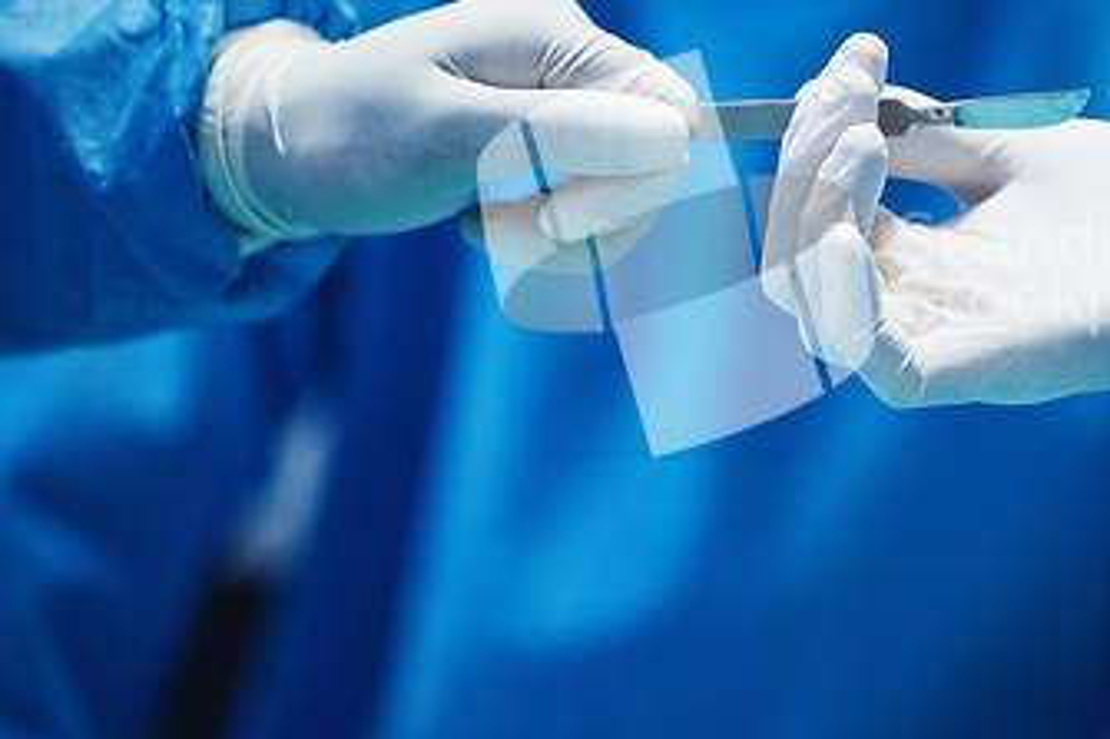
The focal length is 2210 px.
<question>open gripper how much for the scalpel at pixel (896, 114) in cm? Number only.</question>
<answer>1.1</answer>
